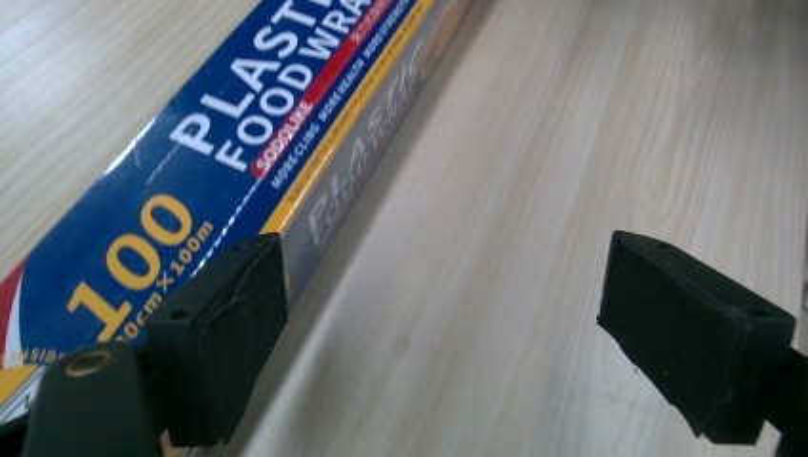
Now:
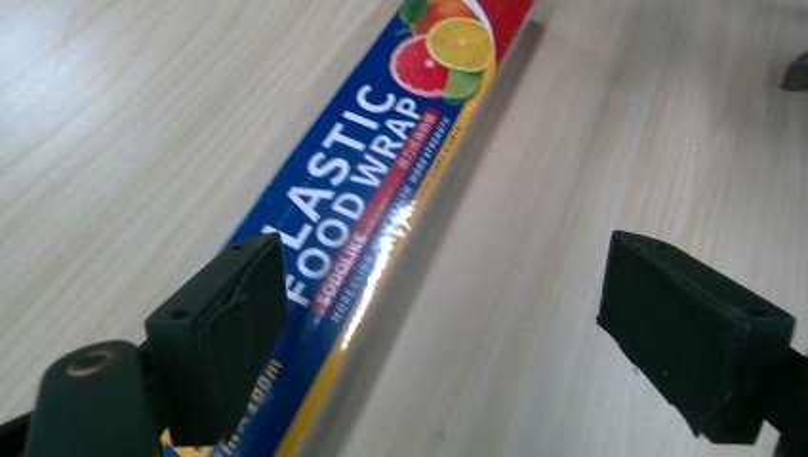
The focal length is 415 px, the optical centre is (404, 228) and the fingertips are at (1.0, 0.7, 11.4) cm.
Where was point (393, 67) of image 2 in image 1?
out of view
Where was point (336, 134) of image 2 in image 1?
[286, 9]
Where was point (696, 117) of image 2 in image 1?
[681, 35]
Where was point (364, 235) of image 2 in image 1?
[312, 103]
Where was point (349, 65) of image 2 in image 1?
out of view
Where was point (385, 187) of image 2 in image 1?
[337, 59]
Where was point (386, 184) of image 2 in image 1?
[337, 56]
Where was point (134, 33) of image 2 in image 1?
out of view
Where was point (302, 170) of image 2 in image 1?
[247, 43]
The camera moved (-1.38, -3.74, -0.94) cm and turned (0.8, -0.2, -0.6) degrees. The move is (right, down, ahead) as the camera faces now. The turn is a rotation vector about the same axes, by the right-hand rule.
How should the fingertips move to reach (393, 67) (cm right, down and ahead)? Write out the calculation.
Same point in image 1: out of view, so can't triangulate
Depth by eye ≈ 16.2 cm
Right of the camera = (x − centre x) × depth ÷ focal length = (393 − 404) × 16.2 ÷ 415 = -0.4 cm
Down from the camera = (y − centre y) × depth ÷ focal length = (67 − 228) × 16.2 ÷ 415 = -6.3 cm
Offset = (right, down, depth) − fingertips = (-0.4, -6.3, 16.2) − (1.0, 0.7, 11.4) = (-1.4, -7.0, 4.8) cm
If I closed now, would that point be between the fingertips? no
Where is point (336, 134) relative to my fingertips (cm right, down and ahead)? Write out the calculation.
Same point in image 1: (286, 9)
Lens distortion: small
With the camera's turn undone = (286, 9) rotated by (-0.8, 0.2, 0.6) degrees = (291, 15)
Parallax in y = 15 − 134 = -119 px
Pixels from centre = 15 − 228 = -213 px
Depth = (focal length × move down − pixels from centre × move ahead) ÷ parallax = (415 × (-3.74) − (-213) × (-0.94)) ÷ (-119) = (-1552.1 − 200.22) ÷ (-119) = -1752.32 ÷ (-119) = 14.7 cm
Right of the camera = (x − centre x) × depth ÷ focal length = (336 − 404) × 14.7 ÷ 415 = -2.4 cm
Down from the camera = (y − centre y) × depth ÷ focal length = (134 − 228) × 14.7 ÷ 415 = -3.3 cm
Offset = (right, down, depth) − fingertips = (-2.4, -3.3, 14.7) − (1.0, 0.7, 11.4) = (-3.4, -4.0, 3.3) cm
If I closed now, would that point be between the fingertips? no
